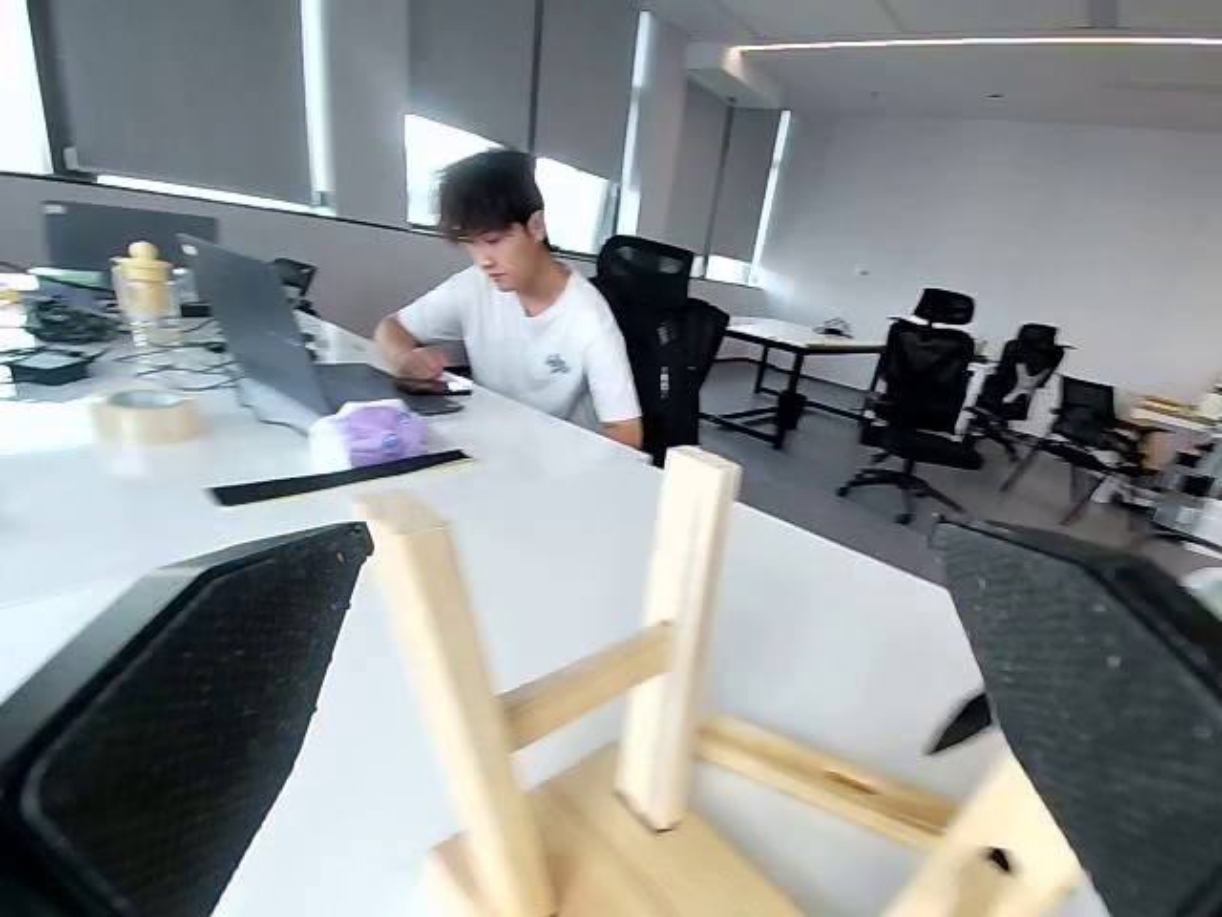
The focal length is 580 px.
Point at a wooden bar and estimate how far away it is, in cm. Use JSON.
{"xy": [558, 698], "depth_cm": 26.6}
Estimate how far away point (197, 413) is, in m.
0.764
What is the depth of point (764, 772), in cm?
40.0
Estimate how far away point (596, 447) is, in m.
0.991
